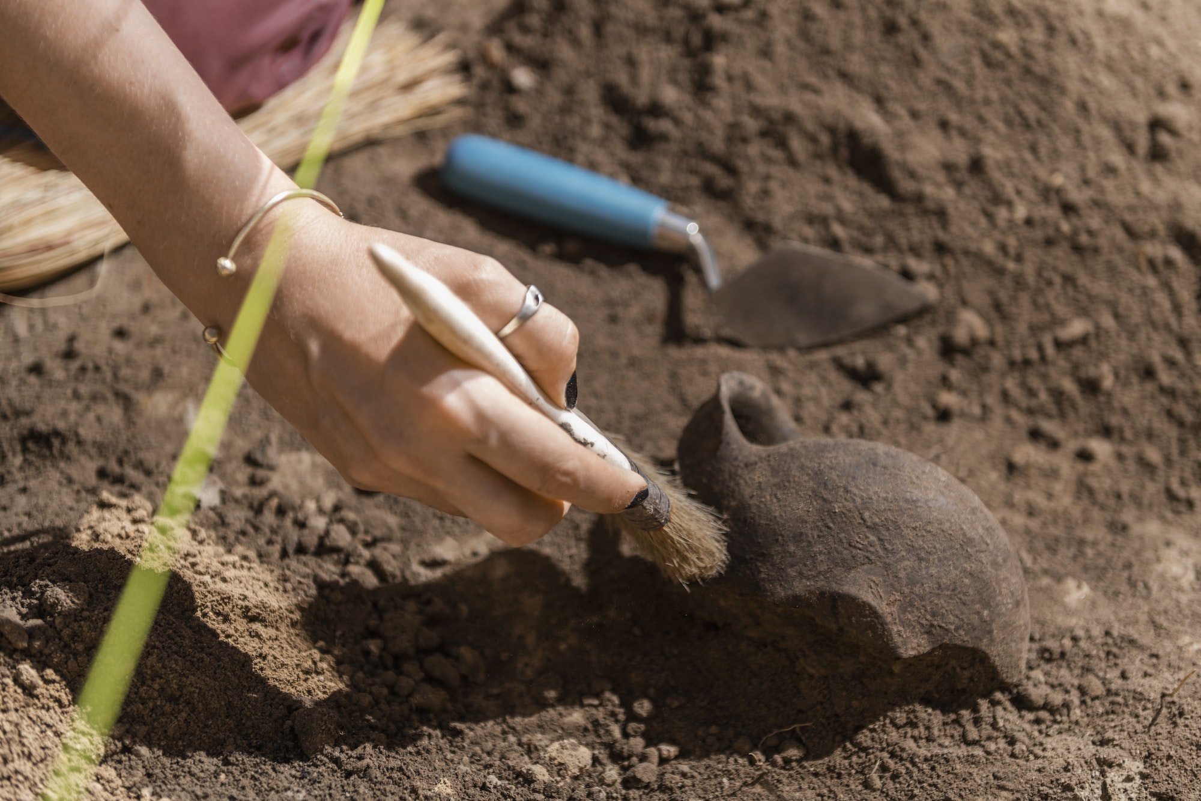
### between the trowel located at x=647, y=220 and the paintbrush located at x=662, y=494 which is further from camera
The trowel

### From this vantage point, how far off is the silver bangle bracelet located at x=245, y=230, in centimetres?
40.2 centimetres

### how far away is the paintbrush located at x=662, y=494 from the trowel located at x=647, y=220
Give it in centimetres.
23.9 centimetres

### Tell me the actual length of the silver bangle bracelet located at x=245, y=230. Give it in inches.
2.3 inches

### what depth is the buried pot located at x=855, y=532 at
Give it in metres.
0.438 metres

